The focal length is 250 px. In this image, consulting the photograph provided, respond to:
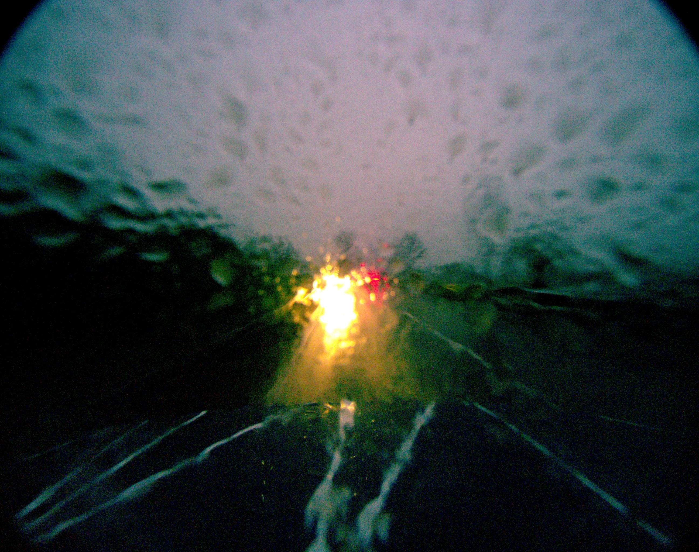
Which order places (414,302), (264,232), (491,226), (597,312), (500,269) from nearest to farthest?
(597,312)
(500,269)
(414,302)
(491,226)
(264,232)

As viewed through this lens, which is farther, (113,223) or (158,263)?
(113,223)

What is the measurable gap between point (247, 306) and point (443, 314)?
9.29 m

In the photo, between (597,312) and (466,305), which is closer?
(597,312)

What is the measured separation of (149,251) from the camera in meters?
10.5

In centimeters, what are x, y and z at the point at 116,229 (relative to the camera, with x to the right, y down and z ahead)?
(-1185, -247, 1241)

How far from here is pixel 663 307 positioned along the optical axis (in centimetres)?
1344

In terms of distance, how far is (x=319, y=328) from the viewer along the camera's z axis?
7.97m

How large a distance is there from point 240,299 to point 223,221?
98.2 feet

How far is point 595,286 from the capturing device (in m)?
21.0

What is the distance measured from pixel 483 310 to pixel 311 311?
24.4ft

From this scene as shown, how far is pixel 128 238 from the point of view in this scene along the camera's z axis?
10.3m

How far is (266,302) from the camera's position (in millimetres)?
15319

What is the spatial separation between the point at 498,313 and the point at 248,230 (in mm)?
38147

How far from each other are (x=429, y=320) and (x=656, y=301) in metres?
17.3

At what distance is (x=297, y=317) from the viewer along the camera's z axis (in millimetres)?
10419

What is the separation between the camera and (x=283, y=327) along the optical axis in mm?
8485

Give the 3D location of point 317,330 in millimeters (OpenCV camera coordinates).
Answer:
(-1037, 1602, 7638)

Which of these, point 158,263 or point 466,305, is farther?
point 466,305

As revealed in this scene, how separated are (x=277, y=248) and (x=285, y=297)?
47237 mm

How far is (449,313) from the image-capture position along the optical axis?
9.57 meters

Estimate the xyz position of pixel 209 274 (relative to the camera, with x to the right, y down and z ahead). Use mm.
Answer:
(-7332, -219, 12779)

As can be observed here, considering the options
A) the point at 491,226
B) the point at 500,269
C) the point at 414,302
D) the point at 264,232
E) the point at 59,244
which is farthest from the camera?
the point at 264,232
